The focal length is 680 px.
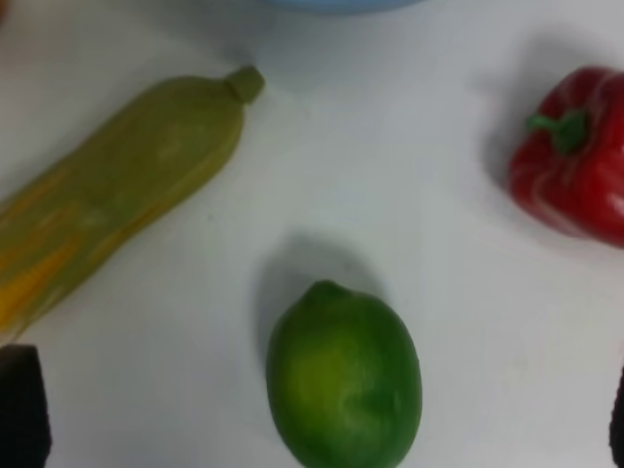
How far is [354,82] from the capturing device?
29.8 cm

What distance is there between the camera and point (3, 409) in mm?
104

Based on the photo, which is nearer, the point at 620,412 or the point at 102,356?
the point at 620,412

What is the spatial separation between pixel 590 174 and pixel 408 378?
95 millimetres

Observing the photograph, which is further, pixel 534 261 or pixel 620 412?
pixel 534 261

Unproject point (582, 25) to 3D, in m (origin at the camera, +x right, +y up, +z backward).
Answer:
(0.114, 0.088, -0.291)

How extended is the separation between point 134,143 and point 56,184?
0.118 ft

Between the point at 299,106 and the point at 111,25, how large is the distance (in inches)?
3.58

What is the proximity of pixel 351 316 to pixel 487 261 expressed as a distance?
8.2 centimetres

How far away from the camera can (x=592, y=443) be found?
0.297 meters

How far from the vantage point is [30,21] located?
0.309 metres

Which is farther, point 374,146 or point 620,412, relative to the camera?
point 374,146

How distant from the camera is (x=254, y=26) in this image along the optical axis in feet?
0.990

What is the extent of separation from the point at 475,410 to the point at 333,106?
14.5cm

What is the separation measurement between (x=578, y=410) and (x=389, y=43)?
177 mm

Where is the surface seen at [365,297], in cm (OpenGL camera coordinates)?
(2.0, -2.4, -26.2)

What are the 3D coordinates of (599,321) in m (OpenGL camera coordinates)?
(0.123, -0.037, -0.297)

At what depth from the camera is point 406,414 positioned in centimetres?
24.6

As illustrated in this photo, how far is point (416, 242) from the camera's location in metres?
0.298

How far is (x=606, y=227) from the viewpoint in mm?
240

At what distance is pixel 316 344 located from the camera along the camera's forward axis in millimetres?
244
